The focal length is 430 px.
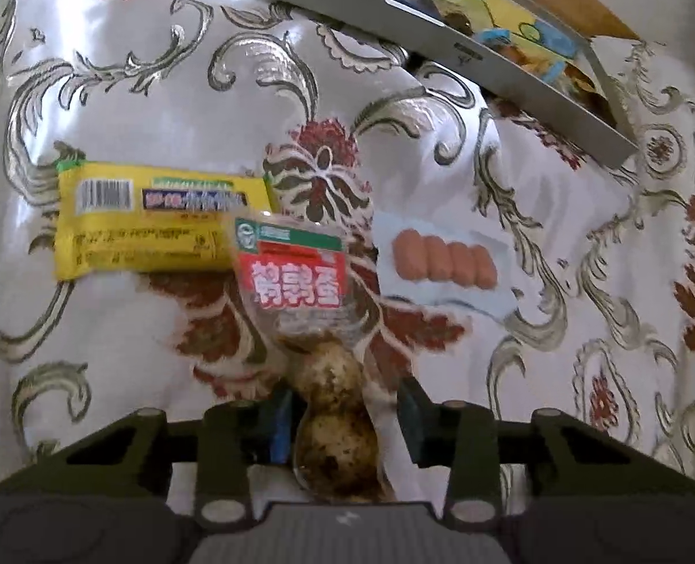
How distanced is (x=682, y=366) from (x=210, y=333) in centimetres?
33.1

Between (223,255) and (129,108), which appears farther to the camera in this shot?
(129,108)

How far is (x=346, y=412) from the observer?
0.130 meters

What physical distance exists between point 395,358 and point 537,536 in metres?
0.130

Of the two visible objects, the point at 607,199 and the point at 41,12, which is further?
the point at 607,199

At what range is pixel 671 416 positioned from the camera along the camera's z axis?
22.8cm

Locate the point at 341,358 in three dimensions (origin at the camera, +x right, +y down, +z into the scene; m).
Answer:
(-0.002, 0.025, 0.139)

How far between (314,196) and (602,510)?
0.201 m

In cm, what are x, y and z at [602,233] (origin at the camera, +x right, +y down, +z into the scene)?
(21.4, -4.1, 31.2)

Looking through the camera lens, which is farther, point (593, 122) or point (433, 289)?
point (593, 122)

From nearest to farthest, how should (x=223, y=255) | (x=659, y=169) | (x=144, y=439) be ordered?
1. (x=144, y=439)
2. (x=223, y=255)
3. (x=659, y=169)

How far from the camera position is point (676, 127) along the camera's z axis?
13.57 inches

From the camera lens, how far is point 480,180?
271 mm

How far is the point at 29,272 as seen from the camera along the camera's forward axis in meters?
0.133

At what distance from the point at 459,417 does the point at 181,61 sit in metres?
0.236

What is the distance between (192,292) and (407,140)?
0.150m

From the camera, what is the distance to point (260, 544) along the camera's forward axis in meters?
0.052

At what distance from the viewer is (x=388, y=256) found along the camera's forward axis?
0.230 m

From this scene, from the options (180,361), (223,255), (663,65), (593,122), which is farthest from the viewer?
(663,65)

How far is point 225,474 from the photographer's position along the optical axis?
0.222ft

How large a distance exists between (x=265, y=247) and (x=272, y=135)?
116 millimetres

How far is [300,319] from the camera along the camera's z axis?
0.462 ft

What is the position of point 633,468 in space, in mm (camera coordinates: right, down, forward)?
(53, 34, 60)
